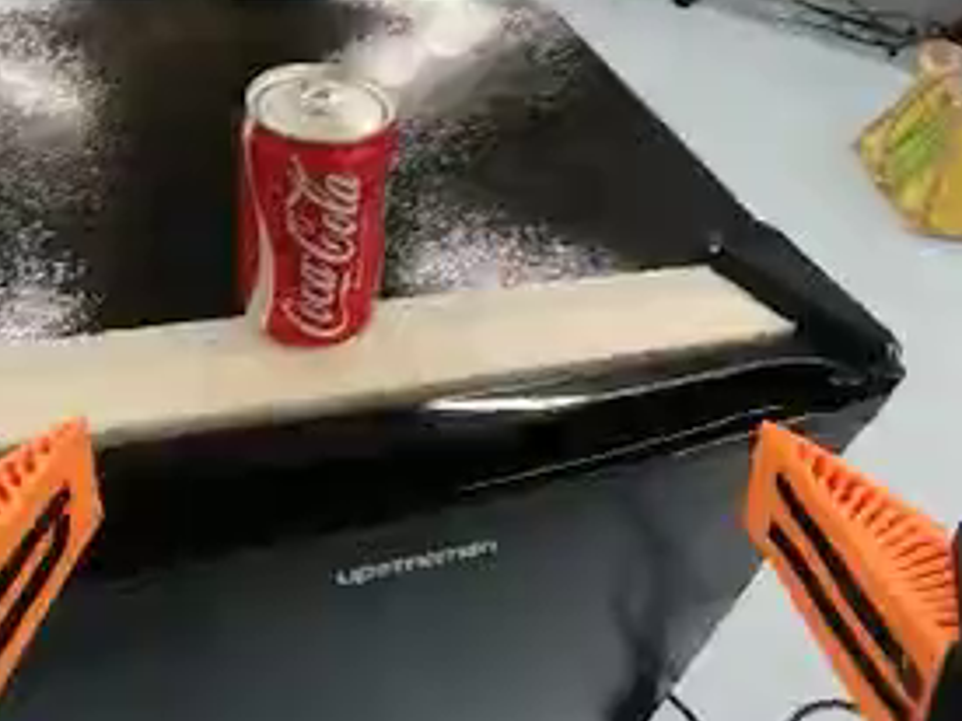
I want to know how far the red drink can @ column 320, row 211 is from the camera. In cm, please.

30.9 cm.

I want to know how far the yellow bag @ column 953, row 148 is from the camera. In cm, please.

191.3 cm.

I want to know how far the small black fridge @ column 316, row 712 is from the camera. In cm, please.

42.6 cm.

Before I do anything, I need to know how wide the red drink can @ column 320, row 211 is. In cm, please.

5.4 cm.

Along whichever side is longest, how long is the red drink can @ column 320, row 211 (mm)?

112 mm.

